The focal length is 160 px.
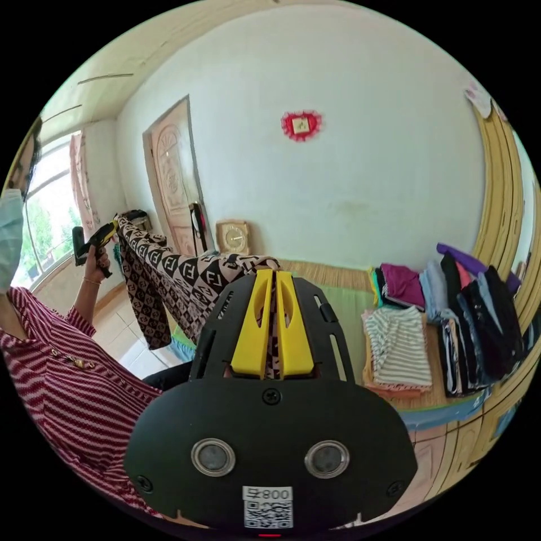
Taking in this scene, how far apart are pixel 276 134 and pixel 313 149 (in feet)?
0.964

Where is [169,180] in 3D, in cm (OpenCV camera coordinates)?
(-123.6, -115.9, 148.4)

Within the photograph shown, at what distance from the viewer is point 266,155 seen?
1021 millimetres

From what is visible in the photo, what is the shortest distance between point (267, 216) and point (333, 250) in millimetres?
636

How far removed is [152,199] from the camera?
168.9cm

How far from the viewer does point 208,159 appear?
116.8cm

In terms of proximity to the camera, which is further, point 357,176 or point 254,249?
point 254,249

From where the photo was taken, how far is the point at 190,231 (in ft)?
5.987

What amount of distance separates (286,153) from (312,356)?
4.284ft

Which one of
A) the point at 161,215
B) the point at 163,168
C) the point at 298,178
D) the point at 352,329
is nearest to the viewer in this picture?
the point at 352,329

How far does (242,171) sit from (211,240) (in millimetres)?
817

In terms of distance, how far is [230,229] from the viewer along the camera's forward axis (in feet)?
4.767

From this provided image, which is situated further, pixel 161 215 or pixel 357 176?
pixel 161 215

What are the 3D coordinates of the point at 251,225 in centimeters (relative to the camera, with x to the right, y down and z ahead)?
(-18.0, -46.3, 141.5)

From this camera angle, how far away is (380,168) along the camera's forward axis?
787 mm

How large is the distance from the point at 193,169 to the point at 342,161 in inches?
54.15

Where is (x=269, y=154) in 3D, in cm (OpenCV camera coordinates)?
(-1.0, -92.8, 100.5)

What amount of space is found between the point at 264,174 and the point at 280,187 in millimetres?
173

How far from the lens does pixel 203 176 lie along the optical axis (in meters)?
1.284

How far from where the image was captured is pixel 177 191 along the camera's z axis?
153.0cm

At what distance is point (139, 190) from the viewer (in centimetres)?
168.6

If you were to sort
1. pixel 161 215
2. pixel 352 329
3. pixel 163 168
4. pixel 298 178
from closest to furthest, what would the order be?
pixel 352 329, pixel 298 178, pixel 163 168, pixel 161 215

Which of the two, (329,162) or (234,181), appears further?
(234,181)
